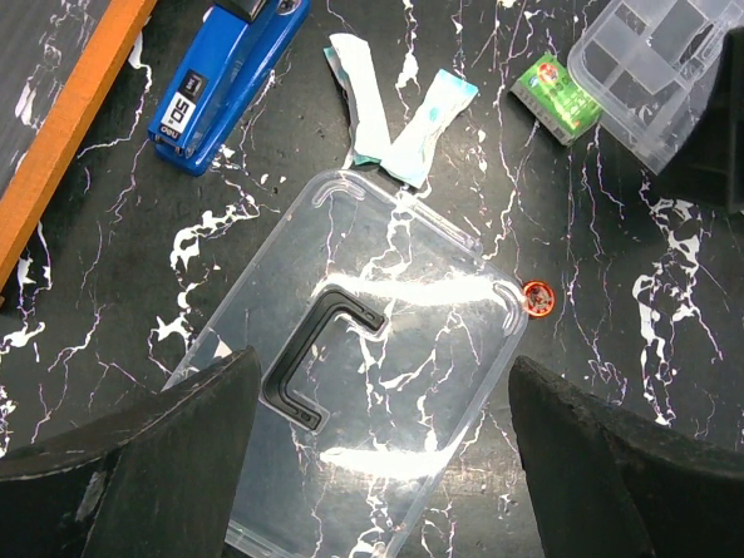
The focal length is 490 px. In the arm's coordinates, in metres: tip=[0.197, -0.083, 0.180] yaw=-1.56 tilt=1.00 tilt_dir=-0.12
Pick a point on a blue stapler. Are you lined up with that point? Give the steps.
Blue stapler: pixel (244, 36)
Where the gripper would land if lowered vertically: (332, 364)
Offset right in the image ~ -0.058 m
Offset up in the image ~ 0.186 m
Image right, in the arm's axes = (cos(yaw), sin(yaw)) = (cos(-1.56), sin(-1.56)) = (0.011, -1.000)
Image up, in the arm's axes = (-sin(yaw), cos(yaw)) = (1.000, 0.011)
Move = offset right * image right + offset up * image up = -0.058 * (0.011, -1.000) + 0.186 * (1.000, 0.011) = (0.185, 0.060) m
Goal = tip + move = (0.197, -0.083) + (0.185, 0.060) = (0.382, -0.023) m
Length of the move = sqrt(0.185**2 + 0.060**2) = 0.194 m
Lined up (within 0.02 m)? 0.194 >= 0.02, so no
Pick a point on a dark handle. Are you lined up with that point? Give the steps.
Dark handle: pixel (334, 301)
Where the gripper would land if lowered vertically: (332, 364)
Offset right in the image ~ -0.002 m
Offset up in the image ~ 0.037 m
Image right, in the arm's axes = (cos(yaw), sin(yaw)) = (cos(-1.56), sin(-1.56)) = (0.011, -1.000)
Image up, in the arm's axes = (-sin(yaw), cos(yaw)) = (1.000, 0.011)
Move = offset right * image right + offset up * image up = -0.002 * (0.011, -1.000) + 0.037 * (1.000, 0.011) = (0.037, 0.002) m
Goal = tip + move = (0.197, -0.083) + (0.037, 0.002) = (0.234, -0.081) m
Length of the move = sqrt(0.037**2 + 0.002**2) = 0.037 m
Lined up (within 0.02 m)? 0.037 >= 0.02, so no
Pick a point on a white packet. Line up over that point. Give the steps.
White packet: pixel (409, 159)
Where the gripper would land if lowered vertically: (332, 364)
Offset right in the image ~ 0.047 m
Offset up in the image ~ 0.135 m
Image right, in the arm's axes = (cos(yaw), sin(yaw)) = (cos(-1.56), sin(-1.56)) = (0.011, -1.000)
Image up, in the arm's axes = (-sin(yaw), cos(yaw)) = (1.000, 0.011)
Move = offset right * image right + offset up * image up = 0.047 * (0.011, -1.000) + 0.135 * (1.000, 0.011) = (0.136, -0.046) m
Goal = tip + move = (0.197, -0.083) + (0.136, -0.046) = (0.333, -0.129) m
Length of the move = sqrt(0.136**2 + (-0.046)**2) = 0.144 m
Lined up to begin with (within 0.02 m)? 0.144 >= 0.02, so no
